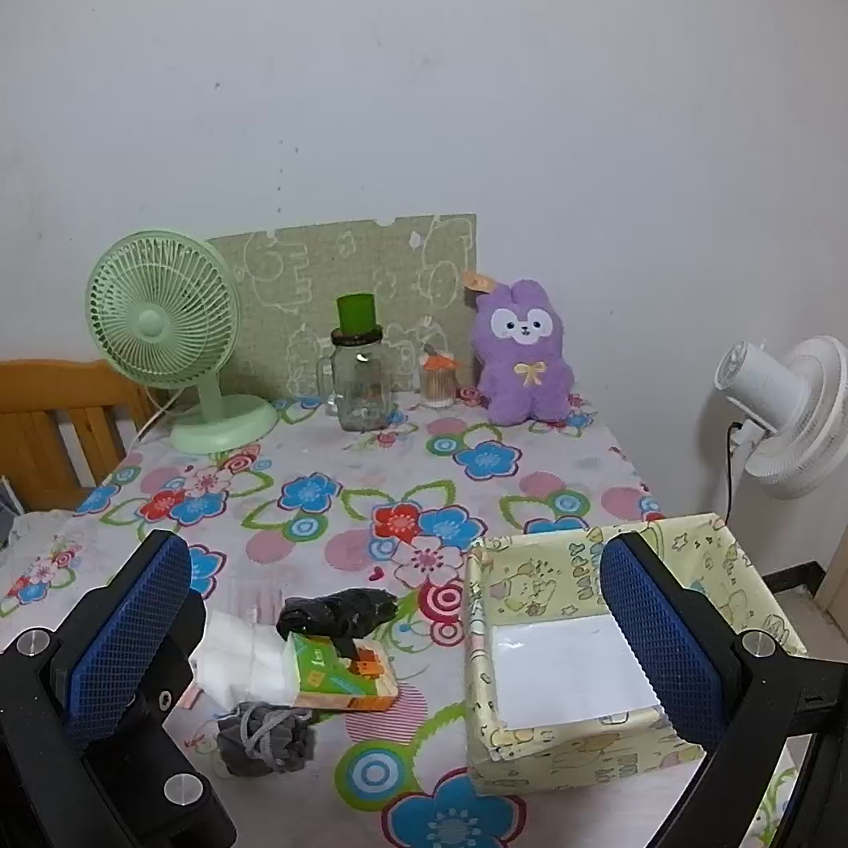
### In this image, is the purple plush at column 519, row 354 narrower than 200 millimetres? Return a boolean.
True

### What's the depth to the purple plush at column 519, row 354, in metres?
It's 0.676 metres away.

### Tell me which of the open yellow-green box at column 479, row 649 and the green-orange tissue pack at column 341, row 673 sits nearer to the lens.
The open yellow-green box, I think.

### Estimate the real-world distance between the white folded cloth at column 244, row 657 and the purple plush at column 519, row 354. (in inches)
20.6 inches or so.

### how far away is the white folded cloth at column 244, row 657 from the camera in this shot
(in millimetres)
Estimated at 306 millimetres.

